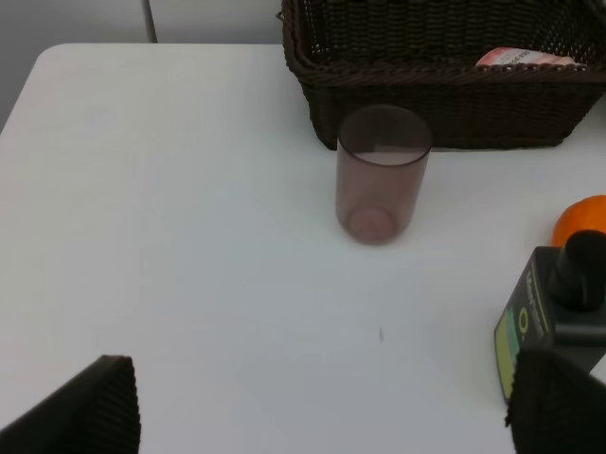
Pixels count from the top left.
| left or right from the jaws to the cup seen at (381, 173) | right |
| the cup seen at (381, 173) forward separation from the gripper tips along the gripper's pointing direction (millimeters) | 279 |
